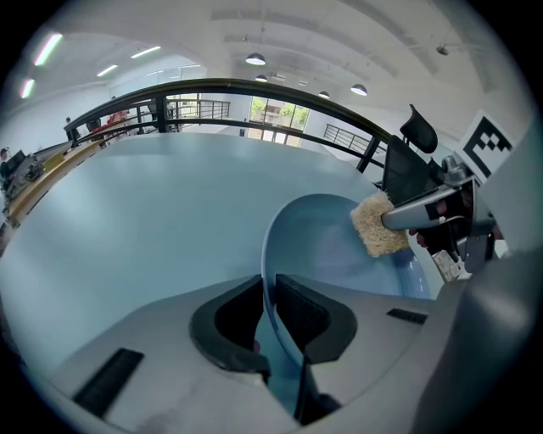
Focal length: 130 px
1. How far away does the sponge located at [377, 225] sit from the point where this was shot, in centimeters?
Roughly 15.2 centimeters.
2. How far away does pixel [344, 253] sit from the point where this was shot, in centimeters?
Roughly 15.4 centimeters.
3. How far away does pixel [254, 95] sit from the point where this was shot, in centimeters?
Roughly 52.0 centimeters.
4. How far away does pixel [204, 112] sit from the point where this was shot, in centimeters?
Roughly 348.2 centimeters.
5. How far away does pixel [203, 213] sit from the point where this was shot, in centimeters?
Roughly 16.2 centimeters.
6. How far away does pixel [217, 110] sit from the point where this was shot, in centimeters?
Roughly 419.1 centimeters.
